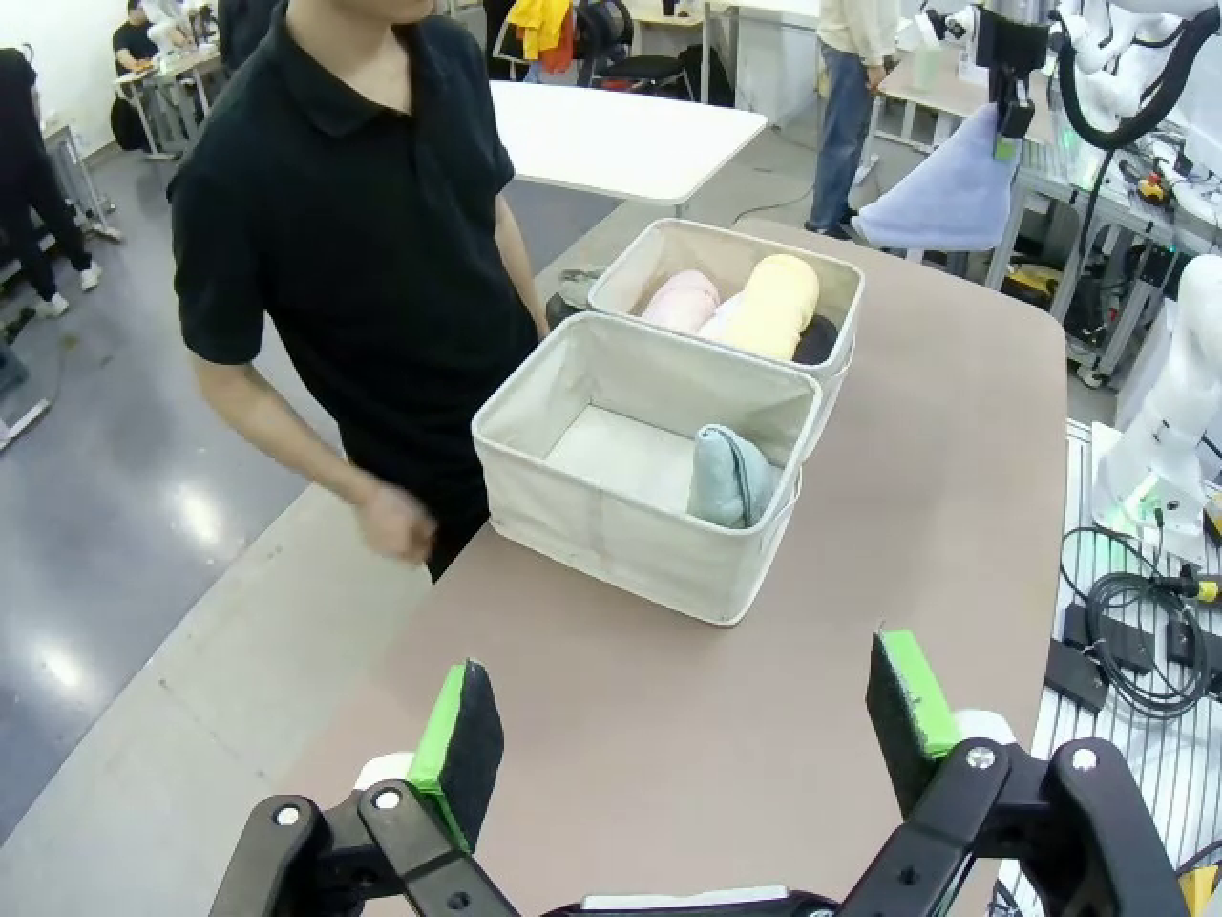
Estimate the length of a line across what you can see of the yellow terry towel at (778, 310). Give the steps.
True size ≈ 8.2 cm
Endpoints: (743, 292), (806, 325)
Size in the image = √((806 - 743)² + (325 - 292)²) = 71 px
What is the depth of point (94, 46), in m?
3.284
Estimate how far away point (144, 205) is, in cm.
343.3
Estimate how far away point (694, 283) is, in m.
0.871
